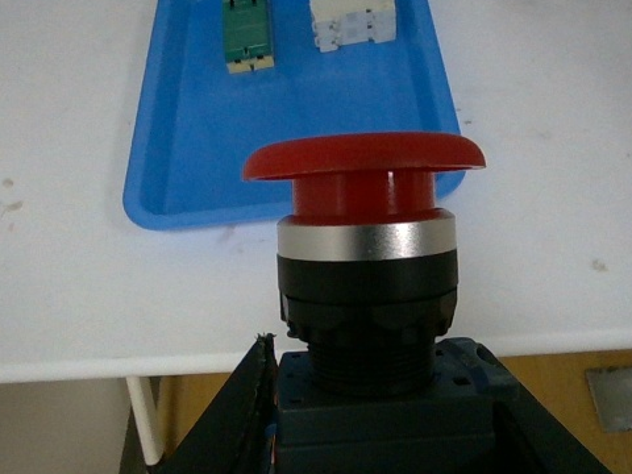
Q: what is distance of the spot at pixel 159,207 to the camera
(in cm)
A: The spot at pixel 159,207 sits about 43.8 centimetres away.
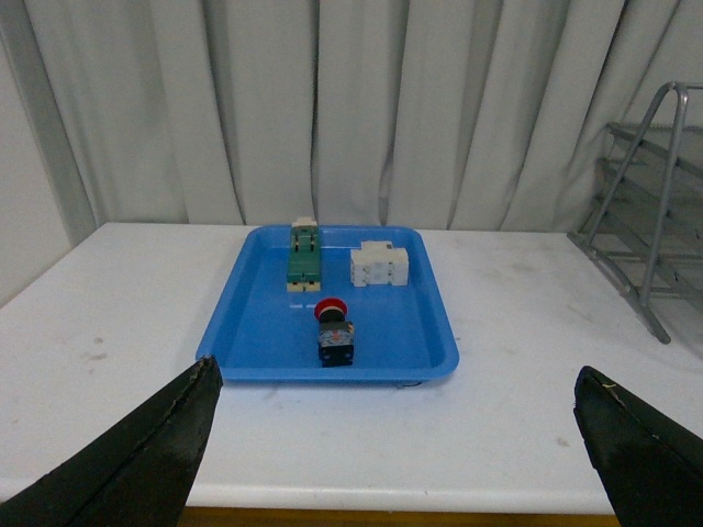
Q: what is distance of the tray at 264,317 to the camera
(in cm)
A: The tray at 264,317 sits about 54.7 centimetres away.
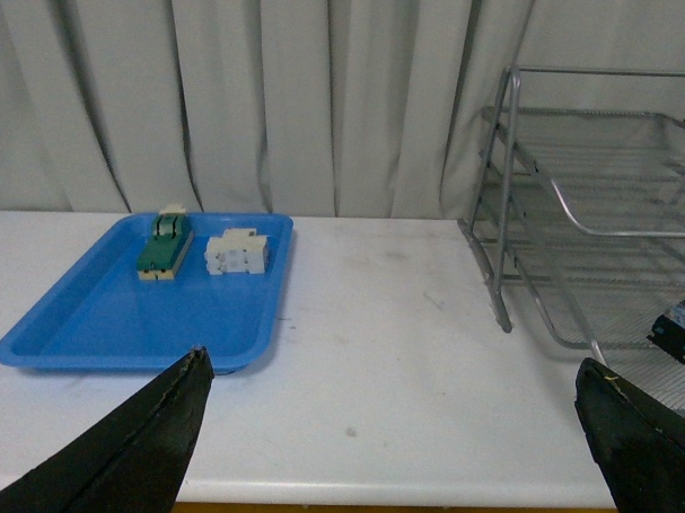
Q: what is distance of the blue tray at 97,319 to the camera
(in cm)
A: The blue tray at 97,319 sits about 53.5 centimetres away.
